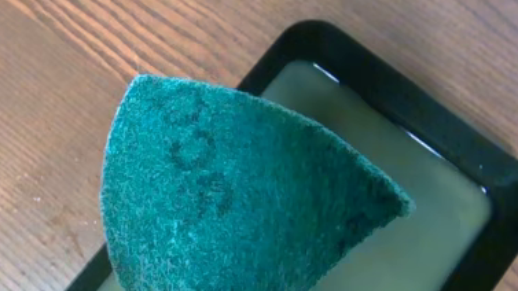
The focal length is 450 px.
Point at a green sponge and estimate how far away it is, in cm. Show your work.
Pixel: (243, 198)
Edge pixels: (121, 281), (302, 117)
Size in pixels = √((302 - 121)² + (281 - 117)²) = 244 px
Real size ≈ 4.9 cm
Distance = focal length × real size / size in pixels = 450 × 4.9 / 244 = 9.0 cm
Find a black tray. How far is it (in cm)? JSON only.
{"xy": [313, 43], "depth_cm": 30.3}
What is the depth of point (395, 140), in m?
0.30
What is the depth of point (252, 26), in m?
0.32
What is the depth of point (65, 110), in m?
0.30
